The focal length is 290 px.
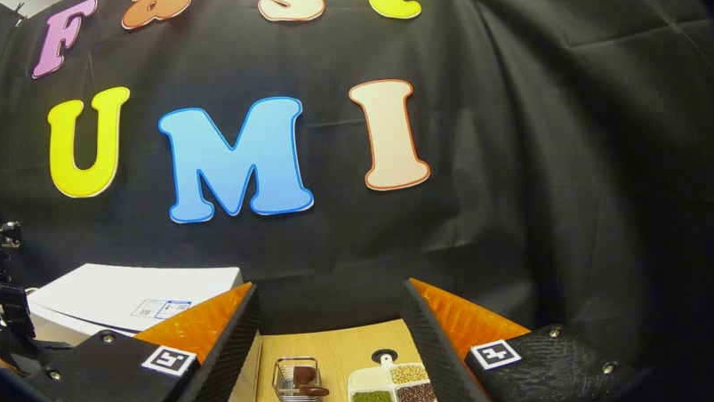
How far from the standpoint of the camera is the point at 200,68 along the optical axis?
54.5cm

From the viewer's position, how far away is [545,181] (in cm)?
61.9

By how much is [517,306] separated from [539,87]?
70.5cm

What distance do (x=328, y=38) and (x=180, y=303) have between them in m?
0.753

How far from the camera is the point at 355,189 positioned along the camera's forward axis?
2.254ft

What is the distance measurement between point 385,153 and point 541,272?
60.0cm

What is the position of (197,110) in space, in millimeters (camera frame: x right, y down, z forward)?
(-375, -236, 564)

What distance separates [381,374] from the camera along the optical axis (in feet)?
1.513

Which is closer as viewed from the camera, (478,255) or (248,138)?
(248,138)

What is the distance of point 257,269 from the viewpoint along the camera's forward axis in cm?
64.7

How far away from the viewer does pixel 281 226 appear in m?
0.657

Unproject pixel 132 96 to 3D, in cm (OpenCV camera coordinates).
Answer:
(-55.7, -28.0, 49.6)

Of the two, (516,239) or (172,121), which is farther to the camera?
(516,239)

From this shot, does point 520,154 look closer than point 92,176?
No

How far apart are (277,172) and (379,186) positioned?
9.72 inches

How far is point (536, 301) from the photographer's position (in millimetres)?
693

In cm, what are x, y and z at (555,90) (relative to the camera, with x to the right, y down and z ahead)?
(52.3, -29.2, 54.4)

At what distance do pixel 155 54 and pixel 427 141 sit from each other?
0.766m

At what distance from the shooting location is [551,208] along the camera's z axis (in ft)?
2.015

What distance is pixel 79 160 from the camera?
45.8 centimetres

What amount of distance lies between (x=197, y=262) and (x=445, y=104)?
78.8 cm
